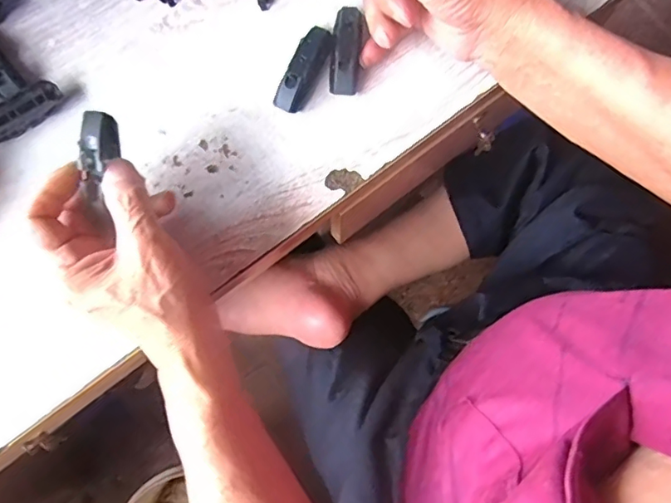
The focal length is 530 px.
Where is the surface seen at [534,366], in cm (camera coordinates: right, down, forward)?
(12.9, 7.4, 34.6)

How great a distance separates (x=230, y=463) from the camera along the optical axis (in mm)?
319

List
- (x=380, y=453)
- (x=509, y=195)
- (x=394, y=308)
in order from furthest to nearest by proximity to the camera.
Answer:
(x=394, y=308)
(x=509, y=195)
(x=380, y=453)

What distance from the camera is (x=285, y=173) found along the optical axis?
39.6cm

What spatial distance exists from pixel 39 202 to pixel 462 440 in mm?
306

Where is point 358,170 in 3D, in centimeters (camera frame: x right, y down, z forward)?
(1.7, -6.0, 39.5)

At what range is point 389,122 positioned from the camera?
40.6 centimetres

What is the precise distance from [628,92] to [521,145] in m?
0.236

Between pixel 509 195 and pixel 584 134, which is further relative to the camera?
pixel 509 195

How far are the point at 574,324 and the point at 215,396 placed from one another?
23.3cm

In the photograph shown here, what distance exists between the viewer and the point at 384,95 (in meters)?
0.413

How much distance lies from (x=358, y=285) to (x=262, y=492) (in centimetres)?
26.4

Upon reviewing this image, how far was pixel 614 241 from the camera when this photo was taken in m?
0.544

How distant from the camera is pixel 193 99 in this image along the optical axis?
0.408 metres

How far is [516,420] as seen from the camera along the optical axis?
0.330 metres

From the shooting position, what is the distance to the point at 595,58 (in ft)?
1.079

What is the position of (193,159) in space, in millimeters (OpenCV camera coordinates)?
(-105, -68, 395)

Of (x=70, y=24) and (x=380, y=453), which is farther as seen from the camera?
(x=380, y=453)

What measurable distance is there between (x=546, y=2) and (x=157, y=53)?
0.926 ft

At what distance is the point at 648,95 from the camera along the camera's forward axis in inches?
12.64

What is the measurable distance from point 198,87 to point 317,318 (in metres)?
0.250

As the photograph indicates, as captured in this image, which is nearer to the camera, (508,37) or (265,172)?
(508,37)

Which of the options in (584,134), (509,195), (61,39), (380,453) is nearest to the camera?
(584,134)
